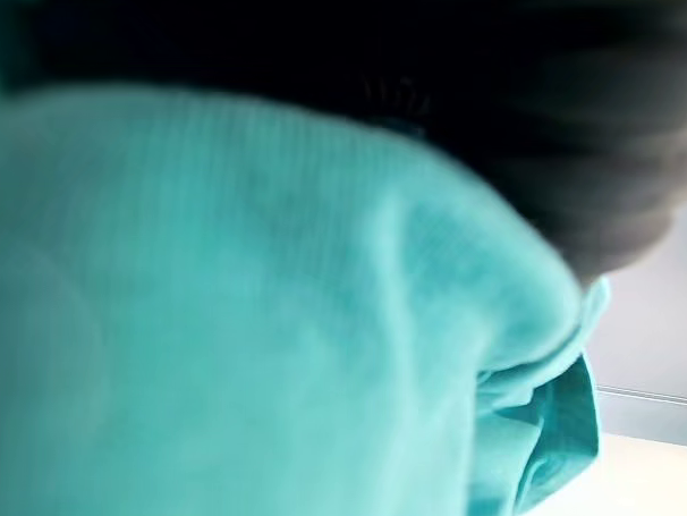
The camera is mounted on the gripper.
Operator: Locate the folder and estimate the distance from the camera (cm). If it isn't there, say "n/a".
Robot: n/a
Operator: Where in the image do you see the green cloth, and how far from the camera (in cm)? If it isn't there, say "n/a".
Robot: (266, 345), 5.2 cm
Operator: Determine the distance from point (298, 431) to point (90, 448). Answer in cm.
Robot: 2.6
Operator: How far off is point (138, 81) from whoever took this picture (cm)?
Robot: 7.3
